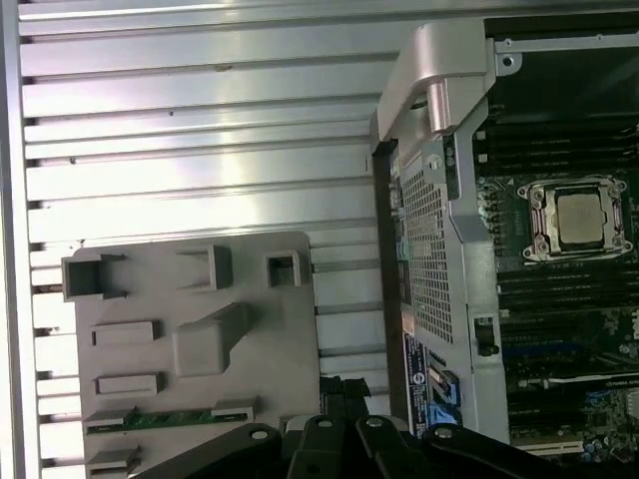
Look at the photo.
nearest pick (point 376,460, point 97,213) - point 376,460
farther of point 232,256 and point 414,323 - point 232,256
viewer distance to point 529,88 - 27.9 cm
point 605,181–point 97,213 distance - 47.3 cm
point 627,316 z distance from camera - 35.8 cm
distance from camera to point 605,181 - 36.0 cm
true distance point 232,256 to point 376,460 - 28.8 cm
